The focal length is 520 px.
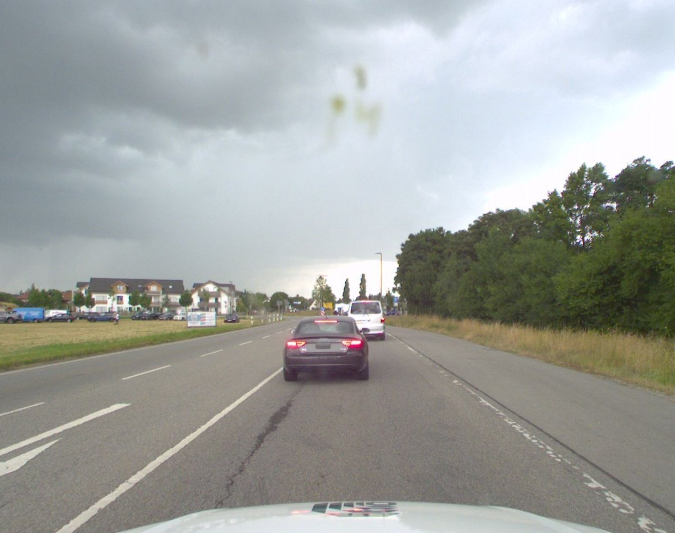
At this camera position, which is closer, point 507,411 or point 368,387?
point 507,411

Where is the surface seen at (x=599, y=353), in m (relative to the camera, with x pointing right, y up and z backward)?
(7.42, -2.46, -14.35)

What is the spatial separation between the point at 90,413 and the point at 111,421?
846 mm

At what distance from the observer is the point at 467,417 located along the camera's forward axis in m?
6.97

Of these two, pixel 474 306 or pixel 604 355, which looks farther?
pixel 474 306

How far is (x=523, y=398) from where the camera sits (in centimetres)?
852

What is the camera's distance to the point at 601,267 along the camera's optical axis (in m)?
23.8

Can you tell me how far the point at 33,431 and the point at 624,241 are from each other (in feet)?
67.8

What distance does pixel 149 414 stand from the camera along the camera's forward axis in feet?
25.0

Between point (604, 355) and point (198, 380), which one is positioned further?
point (604, 355)

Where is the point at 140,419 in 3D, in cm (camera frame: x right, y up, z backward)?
(-281, -217, -730)

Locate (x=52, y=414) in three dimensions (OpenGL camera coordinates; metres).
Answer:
(-4.36, -2.25, -7.85)

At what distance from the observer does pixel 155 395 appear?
31.4 feet

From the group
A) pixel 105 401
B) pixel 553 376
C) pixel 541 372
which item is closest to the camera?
pixel 105 401

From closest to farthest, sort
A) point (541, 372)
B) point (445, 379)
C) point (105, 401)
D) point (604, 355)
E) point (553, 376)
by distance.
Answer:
point (105, 401), point (445, 379), point (553, 376), point (541, 372), point (604, 355)

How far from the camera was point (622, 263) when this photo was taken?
2277 centimetres

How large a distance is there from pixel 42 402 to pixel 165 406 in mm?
2512

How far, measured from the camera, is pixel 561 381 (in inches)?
428

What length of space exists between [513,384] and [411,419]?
14.2 feet

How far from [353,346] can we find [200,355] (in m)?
9.52

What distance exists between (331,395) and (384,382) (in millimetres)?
1884

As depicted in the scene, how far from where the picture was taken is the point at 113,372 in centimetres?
1339

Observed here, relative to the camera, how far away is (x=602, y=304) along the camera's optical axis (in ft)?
78.9
